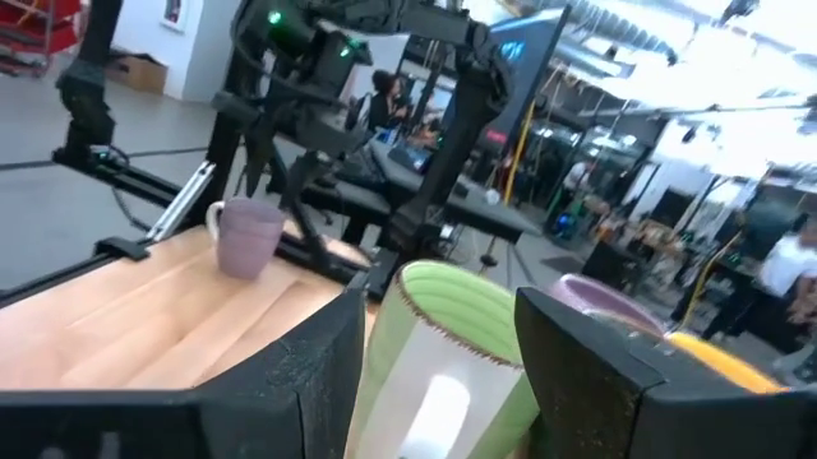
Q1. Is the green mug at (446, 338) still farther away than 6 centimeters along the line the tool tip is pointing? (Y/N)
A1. N

